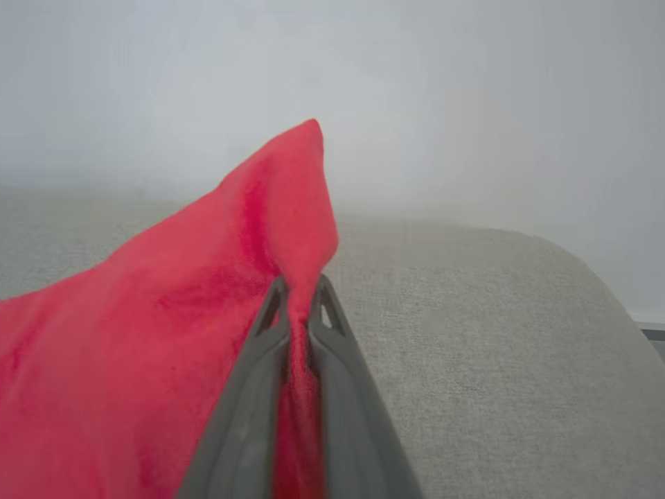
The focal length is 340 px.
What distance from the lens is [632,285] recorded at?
57.7 cm

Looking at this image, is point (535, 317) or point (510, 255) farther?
point (510, 255)

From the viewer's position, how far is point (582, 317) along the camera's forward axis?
0.261 m

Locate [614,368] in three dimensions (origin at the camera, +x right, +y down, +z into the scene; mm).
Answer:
(191, 80, 227)

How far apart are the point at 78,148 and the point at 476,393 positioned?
50.6cm

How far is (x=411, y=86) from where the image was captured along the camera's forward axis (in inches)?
15.01

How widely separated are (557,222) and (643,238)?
14.5 cm

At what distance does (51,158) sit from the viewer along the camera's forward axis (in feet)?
1.380

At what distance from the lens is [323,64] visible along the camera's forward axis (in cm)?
36.5

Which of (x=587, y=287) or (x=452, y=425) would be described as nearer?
(x=452, y=425)

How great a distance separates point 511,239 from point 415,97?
0.605ft

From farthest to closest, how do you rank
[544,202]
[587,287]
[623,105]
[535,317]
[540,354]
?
[544,202]
[623,105]
[587,287]
[535,317]
[540,354]

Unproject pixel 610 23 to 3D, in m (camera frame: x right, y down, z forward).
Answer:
(0.273, -0.221, 0.347)

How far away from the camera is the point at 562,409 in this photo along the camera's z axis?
7.75 inches

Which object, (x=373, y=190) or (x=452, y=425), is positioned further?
(x=373, y=190)

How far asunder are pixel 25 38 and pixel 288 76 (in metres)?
0.278

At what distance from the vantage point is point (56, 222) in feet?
0.895

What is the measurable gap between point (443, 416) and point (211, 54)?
0.389 meters

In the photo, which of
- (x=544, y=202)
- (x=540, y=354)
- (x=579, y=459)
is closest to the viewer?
(x=579, y=459)

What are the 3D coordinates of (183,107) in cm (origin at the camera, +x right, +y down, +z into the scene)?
(-17.0, -16.3, 38.8)

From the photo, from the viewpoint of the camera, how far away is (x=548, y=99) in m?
0.392

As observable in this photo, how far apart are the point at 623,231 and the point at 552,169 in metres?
0.176

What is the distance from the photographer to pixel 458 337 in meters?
0.226
